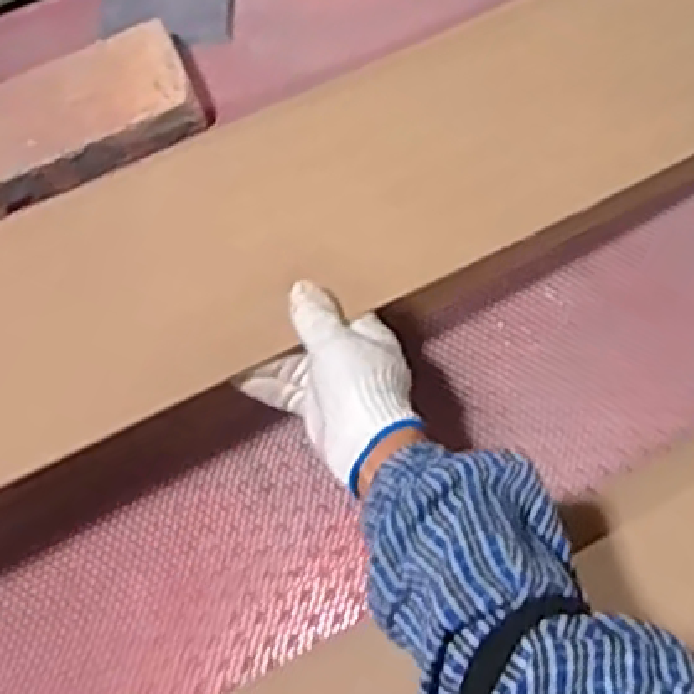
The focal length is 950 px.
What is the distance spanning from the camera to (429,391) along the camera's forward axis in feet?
2.37

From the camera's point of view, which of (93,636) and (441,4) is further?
(441,4)

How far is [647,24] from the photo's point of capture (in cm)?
73.6

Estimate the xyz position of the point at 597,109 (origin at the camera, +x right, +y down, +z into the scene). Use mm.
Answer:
(192, -182, 694)

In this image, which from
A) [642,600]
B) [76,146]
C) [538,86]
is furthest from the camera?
[76,146]

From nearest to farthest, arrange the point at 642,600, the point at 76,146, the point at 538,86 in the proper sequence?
1. the point at 642,600
2. the point at 538,86
3. the point at 76,146

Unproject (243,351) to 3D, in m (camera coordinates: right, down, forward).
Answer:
(-0.062, -0.001, 0.632)

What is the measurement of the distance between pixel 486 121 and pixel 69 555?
0.43 meters

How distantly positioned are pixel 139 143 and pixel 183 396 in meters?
0.29

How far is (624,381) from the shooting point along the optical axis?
0.70 meters

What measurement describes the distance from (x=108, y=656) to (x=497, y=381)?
1.051ft

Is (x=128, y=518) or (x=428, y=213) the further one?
(x=128, y=518)

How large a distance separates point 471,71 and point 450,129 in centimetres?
6.2

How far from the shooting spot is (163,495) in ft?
2.44

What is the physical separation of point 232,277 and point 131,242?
9.0 cm

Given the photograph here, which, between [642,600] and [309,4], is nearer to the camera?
[642,600]

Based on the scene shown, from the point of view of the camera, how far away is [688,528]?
0.62 metres

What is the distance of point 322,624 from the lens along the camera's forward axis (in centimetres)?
69.1

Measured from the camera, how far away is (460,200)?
668mm

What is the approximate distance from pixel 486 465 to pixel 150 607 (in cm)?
31.5

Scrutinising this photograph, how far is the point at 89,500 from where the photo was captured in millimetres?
750

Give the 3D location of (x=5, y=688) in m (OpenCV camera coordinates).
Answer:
(-0.217, 0.217, 0.717)

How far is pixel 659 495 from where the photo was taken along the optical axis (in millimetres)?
631
